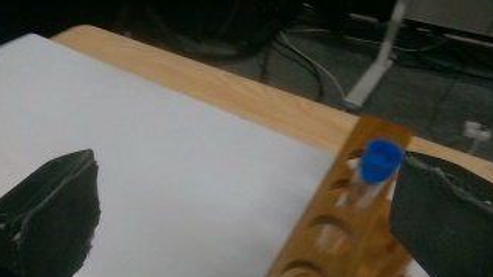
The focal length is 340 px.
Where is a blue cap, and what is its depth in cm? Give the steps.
Pixel: (382, 158)
Opposite edges: (369, 183), (389, 142)
Apparent size = √((389 − 369)² + (183 − 142)²) = 46 px
Actual size ≈ 2.2 cm
Distance = focal length × actual size ÷ apparent size = 340 × 2.2 ÷ 46 = 16.3 cm
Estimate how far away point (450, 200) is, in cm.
7.0
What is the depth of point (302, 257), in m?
0.161
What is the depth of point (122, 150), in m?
0.341
